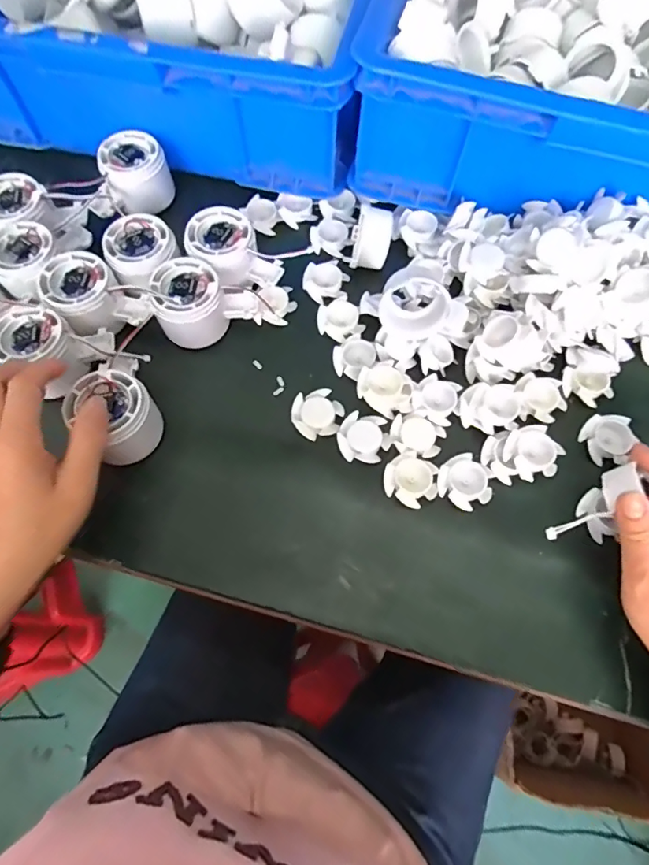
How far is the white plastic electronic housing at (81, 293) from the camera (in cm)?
40.4
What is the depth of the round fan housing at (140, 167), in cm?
46.6
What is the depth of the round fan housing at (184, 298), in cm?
40.5
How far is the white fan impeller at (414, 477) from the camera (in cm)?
36.8
